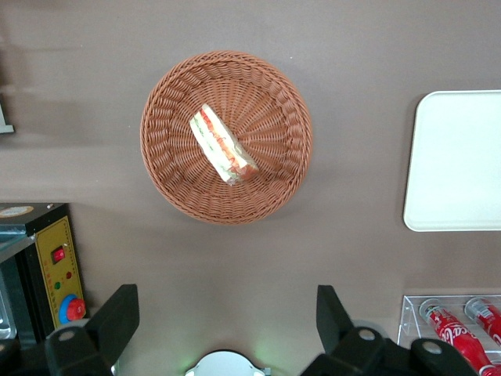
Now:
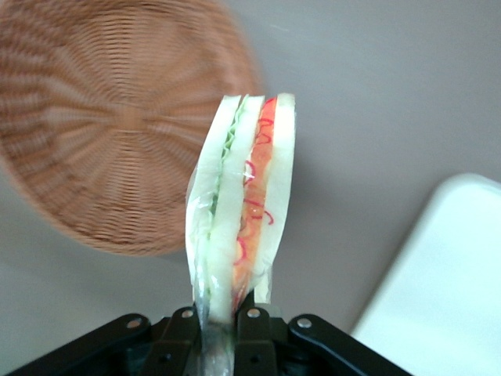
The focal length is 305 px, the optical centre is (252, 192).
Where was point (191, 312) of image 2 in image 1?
on the gripper
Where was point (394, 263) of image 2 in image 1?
[408, 160]
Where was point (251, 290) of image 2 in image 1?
moved
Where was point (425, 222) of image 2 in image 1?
[416, 128]
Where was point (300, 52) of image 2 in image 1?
[307, 65]
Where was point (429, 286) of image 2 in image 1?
[434, 164]
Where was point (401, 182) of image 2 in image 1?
[392, 111]
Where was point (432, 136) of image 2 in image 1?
[398, 79]
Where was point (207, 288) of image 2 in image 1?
moved
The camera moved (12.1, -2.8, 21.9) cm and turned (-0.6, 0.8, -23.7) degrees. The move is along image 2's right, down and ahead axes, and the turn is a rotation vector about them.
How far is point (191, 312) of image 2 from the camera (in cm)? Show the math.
In image 1: it moves with the camera, so can't triangulate
Depth by eye ~ 11.8 cm
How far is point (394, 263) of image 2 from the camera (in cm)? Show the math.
In image 1: (408, 160)
Lens distortion: small
Without the rotation = (408, 160) rotated by (0.6, -0.8, 23.7) degrees = (403, 221)
Shift in y = 221 - 263 = -42 px
Pixels from centre = 221 - 192 = 29 px
Depth = (focal length * move down - pixels from centre * move ahead) / shift = (305 * (-2.8) - 29 * 21.9) / (-42) = (-854 - 635.1) / (-42) = -1489.1 / (-42) = 35.5 cm
